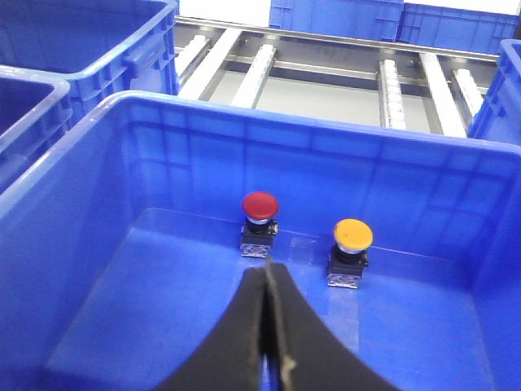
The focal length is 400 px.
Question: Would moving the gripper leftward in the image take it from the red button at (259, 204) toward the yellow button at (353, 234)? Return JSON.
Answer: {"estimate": "no"}

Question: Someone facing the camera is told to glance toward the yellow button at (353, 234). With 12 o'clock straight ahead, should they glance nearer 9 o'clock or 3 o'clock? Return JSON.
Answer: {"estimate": "9 o'clock"}

